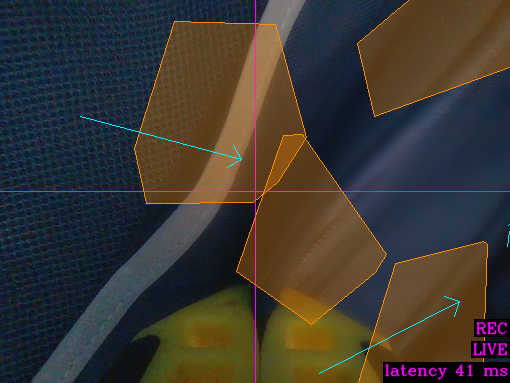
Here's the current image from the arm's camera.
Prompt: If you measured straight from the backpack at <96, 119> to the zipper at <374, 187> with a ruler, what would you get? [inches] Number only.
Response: 2.9

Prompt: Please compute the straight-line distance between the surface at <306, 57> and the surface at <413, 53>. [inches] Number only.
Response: 1.2

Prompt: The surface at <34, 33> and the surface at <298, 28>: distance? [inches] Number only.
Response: 2.7

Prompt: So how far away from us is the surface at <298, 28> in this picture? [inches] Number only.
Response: 3.6

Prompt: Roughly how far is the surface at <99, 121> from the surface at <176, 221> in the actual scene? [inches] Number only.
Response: 1.3

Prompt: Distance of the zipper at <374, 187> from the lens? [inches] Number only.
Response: 3.0

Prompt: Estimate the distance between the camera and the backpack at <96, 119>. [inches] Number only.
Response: 3.2

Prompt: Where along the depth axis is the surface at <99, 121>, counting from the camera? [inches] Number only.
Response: 3.2

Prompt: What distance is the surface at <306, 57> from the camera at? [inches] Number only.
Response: 3.7

